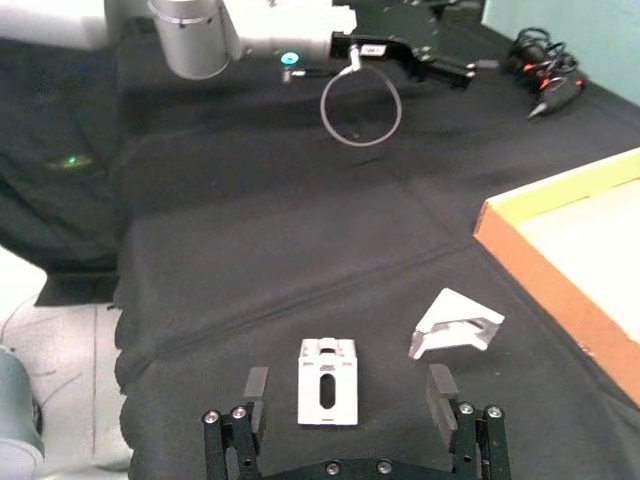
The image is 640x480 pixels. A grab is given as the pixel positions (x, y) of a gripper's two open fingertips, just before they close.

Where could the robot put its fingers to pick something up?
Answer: [[385, 323], [516, 337]]

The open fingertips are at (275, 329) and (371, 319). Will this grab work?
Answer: No

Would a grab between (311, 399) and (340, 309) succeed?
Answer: No

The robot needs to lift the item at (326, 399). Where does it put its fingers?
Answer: [[282, 377], [371, 377]]

